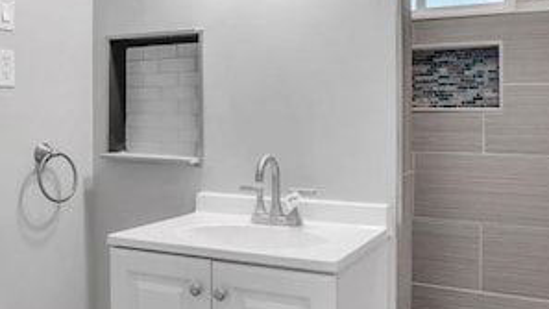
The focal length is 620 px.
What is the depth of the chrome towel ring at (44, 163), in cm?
218.2
